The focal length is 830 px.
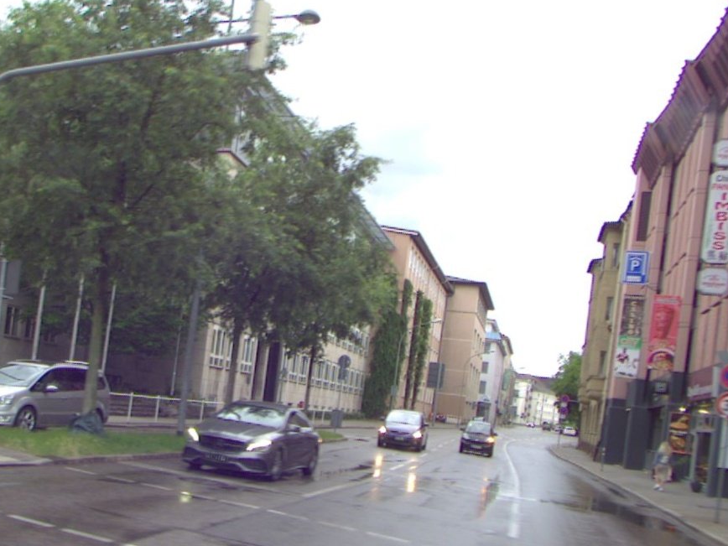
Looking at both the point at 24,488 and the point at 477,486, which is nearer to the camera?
the point at 24,488

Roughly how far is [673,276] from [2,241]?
33644 mm

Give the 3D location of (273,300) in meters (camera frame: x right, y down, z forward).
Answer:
(-2.44, 0.68, 22.24)

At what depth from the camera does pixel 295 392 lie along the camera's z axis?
186 ft

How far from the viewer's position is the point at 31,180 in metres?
13.3

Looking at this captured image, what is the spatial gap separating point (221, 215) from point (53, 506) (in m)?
8.45

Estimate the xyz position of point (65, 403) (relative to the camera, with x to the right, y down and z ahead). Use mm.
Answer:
(-6965, 2851, 18359)

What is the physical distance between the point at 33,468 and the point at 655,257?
38.7m

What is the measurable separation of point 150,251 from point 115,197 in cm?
121

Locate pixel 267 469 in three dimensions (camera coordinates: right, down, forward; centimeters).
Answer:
(-174, 340, 1475)

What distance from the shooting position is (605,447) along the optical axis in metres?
49.6

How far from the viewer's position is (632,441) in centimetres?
4369

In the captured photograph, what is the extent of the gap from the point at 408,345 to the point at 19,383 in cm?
6374

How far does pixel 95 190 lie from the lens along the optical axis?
15.0 meters

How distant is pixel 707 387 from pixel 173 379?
22791 mm

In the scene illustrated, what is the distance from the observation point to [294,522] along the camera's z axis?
34.1ft

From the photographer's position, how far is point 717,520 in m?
20.8

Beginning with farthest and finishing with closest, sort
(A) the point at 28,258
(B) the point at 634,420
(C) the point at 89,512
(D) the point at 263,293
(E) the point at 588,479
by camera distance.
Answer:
1. (B) the point at 634,420
2. (E) the point at 588,479
3. (D) the point at 263,293
4. (A) the point at 28,258
5. (C) the point at 89,512

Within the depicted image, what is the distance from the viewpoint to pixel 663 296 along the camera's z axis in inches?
1757

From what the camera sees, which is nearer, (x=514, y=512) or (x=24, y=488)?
(x=24, y=488)

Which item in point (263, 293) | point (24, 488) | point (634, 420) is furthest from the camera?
point (634, 420)

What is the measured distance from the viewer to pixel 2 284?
14114mm
